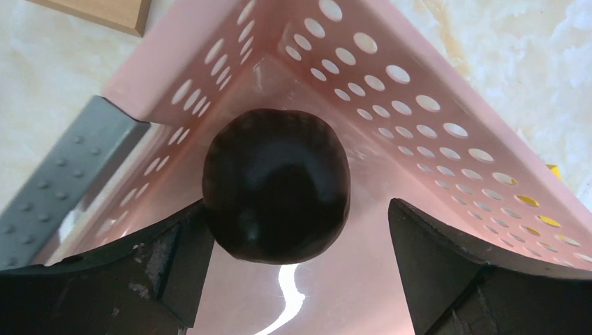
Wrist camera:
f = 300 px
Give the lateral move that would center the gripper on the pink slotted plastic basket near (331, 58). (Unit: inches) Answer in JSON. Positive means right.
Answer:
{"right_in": 0.5}
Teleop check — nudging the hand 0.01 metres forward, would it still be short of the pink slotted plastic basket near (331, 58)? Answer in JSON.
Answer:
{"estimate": true}
